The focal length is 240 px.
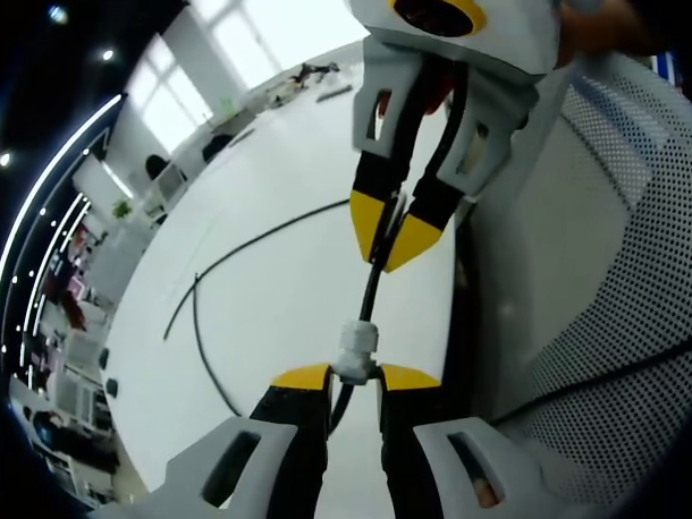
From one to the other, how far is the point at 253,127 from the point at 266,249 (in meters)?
1.118

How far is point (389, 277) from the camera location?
0.264m

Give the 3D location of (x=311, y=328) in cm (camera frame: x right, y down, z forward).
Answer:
(-4.0, 7.9, 26.6)

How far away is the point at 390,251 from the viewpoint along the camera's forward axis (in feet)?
0.429

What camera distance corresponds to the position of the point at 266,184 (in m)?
0.542

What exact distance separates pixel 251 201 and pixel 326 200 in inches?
9.13

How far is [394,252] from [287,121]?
0.969 metres

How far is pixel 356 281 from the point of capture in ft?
0.912

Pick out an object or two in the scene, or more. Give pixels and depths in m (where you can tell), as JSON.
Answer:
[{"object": "cable", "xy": [370, 290]}, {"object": "small white gland", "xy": [354, 350], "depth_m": 0.106}]

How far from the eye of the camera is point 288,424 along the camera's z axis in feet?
0.202

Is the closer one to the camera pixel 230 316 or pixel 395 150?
pixel 395 150

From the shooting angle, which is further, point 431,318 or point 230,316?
point 230,316

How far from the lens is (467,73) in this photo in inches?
2.65

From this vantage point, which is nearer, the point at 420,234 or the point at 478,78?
the point at 478,78

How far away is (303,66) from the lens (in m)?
1.246

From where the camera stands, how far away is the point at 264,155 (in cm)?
69.3

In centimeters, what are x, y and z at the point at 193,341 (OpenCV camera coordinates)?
(-26.5, 14.2, 33.8)

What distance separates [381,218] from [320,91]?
124.4 cm
